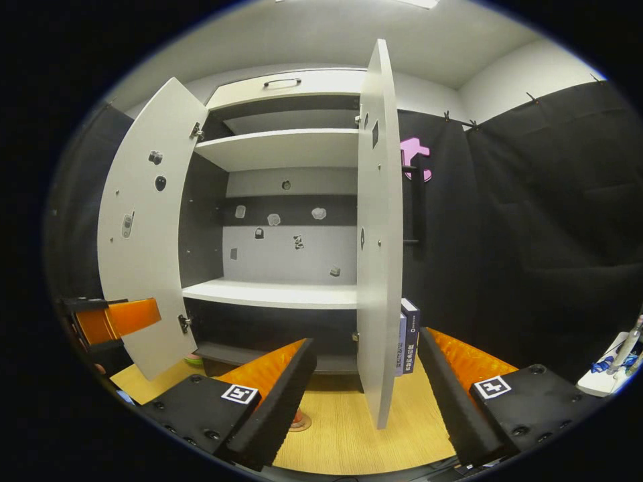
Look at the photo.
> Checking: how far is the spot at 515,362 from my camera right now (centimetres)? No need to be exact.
52
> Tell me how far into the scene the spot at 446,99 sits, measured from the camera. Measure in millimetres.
963
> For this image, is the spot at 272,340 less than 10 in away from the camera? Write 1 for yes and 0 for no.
0
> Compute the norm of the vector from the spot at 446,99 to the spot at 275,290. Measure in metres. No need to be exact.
1.63
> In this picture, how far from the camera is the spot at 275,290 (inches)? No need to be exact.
22
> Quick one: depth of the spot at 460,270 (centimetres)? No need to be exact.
87
